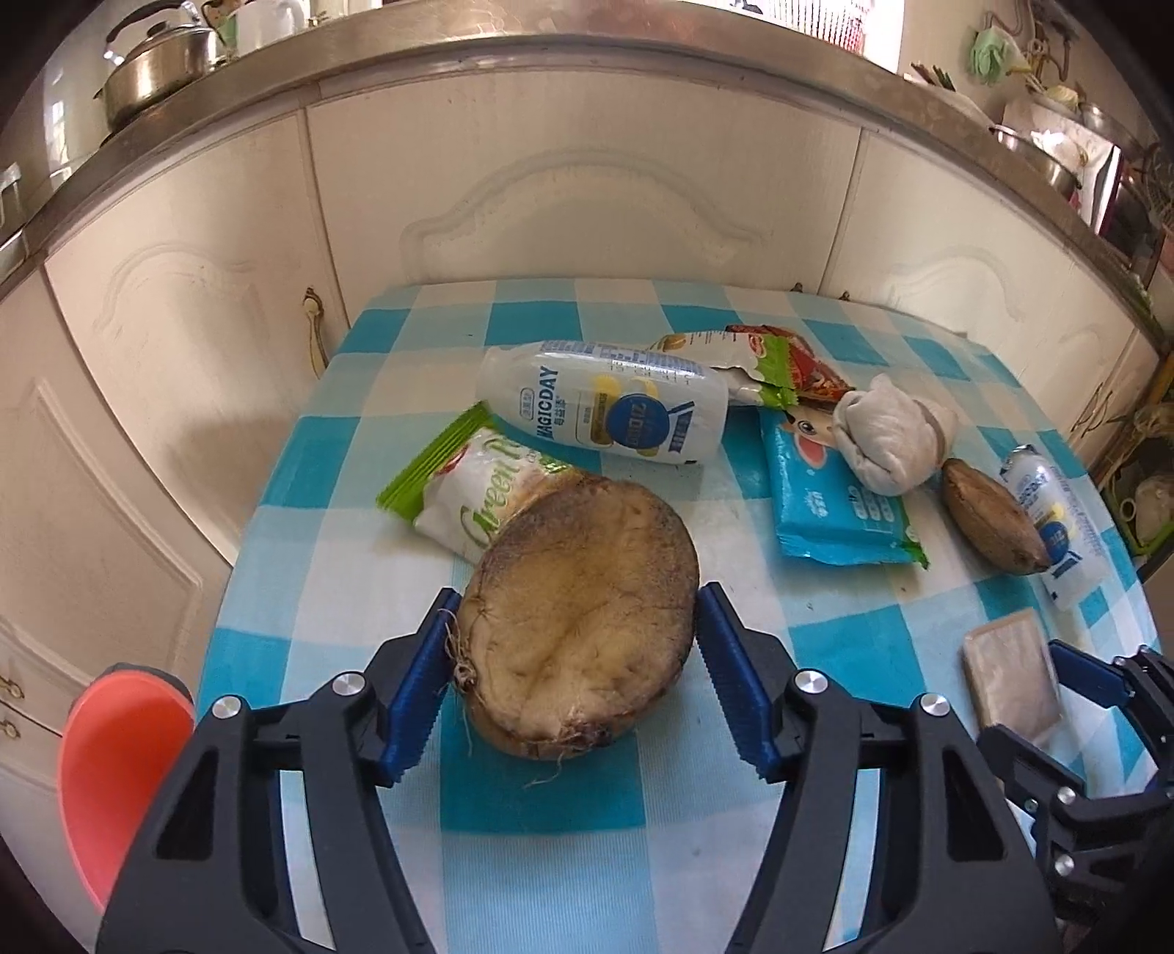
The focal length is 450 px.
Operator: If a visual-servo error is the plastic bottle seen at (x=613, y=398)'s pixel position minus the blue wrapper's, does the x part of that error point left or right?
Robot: Left
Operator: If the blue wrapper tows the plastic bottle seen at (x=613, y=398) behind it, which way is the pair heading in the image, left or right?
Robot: Right
